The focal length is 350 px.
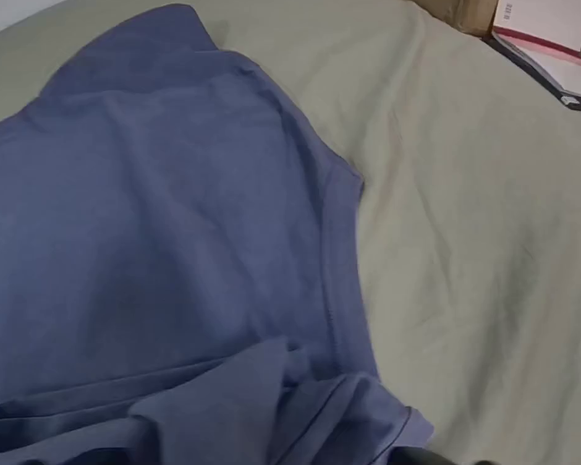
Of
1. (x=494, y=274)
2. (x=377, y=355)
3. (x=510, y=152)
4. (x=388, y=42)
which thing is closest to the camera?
(x=377, y=355)

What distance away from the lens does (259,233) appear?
185mm

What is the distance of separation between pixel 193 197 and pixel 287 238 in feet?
0.20

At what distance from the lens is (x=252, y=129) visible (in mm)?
240

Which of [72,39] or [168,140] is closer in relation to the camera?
[168,140]

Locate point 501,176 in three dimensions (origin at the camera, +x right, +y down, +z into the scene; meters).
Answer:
(0.151, -0.046, 0.226)

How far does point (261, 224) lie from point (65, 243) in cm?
11.9

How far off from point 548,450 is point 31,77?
0.60m

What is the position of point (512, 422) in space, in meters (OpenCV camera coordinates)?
(0.111, 0.084, 0.131)

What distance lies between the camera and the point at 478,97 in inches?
11.35

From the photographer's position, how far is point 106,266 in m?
0.17

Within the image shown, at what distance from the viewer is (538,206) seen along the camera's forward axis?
0.21 metres

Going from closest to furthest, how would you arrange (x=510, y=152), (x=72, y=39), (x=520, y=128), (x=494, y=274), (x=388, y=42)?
(x=494, y=274) → (x=510, y=152) → (x=520, y=128) → (x=388, y=42) → (x=72, y=39)

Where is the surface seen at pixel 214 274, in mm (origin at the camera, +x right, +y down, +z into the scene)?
(-37, 20, 166)

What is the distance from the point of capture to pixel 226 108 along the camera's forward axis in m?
0.26

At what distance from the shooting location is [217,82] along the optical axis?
0.28 m

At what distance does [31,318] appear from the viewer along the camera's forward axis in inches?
7.70

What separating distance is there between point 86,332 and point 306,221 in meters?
0.14

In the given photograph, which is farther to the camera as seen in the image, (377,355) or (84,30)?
(84,30)

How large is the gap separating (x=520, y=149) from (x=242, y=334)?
0.26 meters

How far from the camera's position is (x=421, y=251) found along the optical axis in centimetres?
18.5

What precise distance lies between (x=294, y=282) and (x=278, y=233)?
0.101ft

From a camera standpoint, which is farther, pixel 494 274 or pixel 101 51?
pixel 101 51
